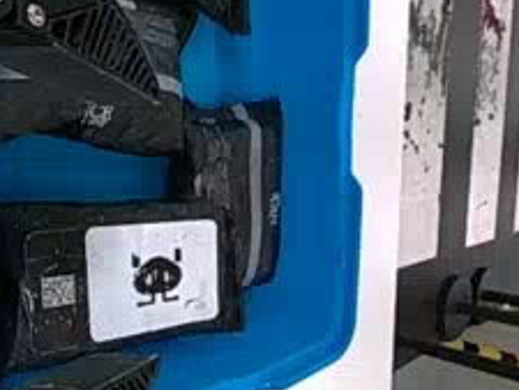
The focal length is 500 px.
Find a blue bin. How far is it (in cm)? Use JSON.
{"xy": [291, 63], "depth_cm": 32.7}
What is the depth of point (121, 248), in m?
0.24
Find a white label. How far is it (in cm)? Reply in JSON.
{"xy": [153, 259], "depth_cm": 25.0}
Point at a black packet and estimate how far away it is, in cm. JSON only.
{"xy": [98, 278], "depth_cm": 23.5}
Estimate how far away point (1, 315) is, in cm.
21.5
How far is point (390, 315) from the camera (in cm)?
53.1
